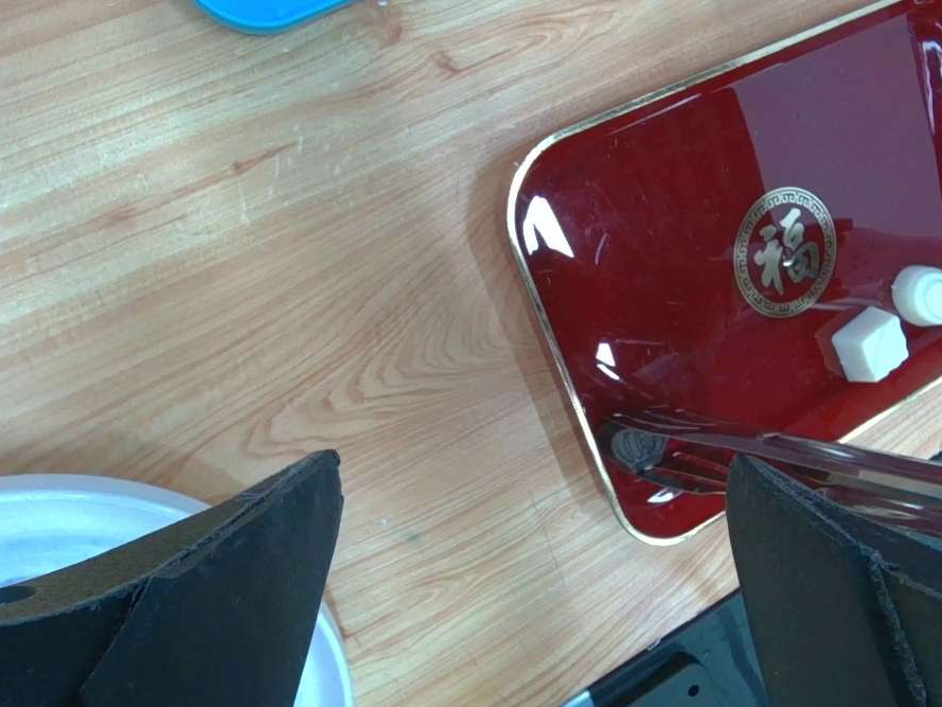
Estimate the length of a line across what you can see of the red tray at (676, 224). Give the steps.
Physical size ≈ 17.0 cm
Edges: (725, 66), (868, 422)
Size in the image = √((868 − 725)² + (422 − 66)²) = 384 px
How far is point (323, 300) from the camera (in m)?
0.232
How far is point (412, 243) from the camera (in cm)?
23.9
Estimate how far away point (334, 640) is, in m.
0.231
